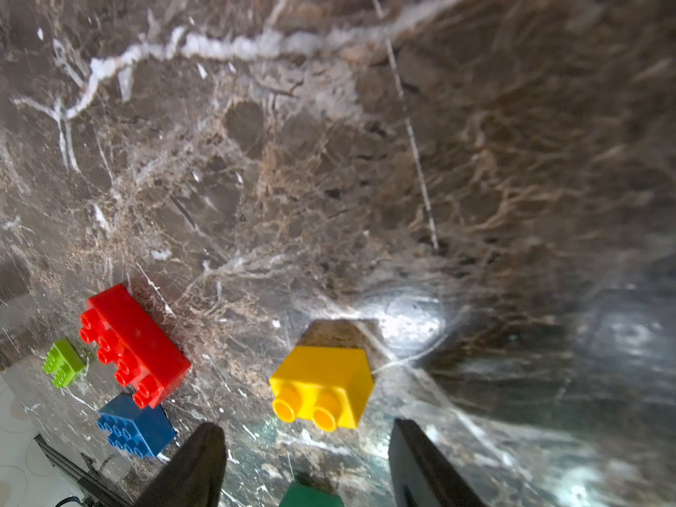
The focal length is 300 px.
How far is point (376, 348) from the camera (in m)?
0.106
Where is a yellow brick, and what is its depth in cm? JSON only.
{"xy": [322, 383], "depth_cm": 10.0}
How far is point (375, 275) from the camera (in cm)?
9.5
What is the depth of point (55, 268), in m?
0.223
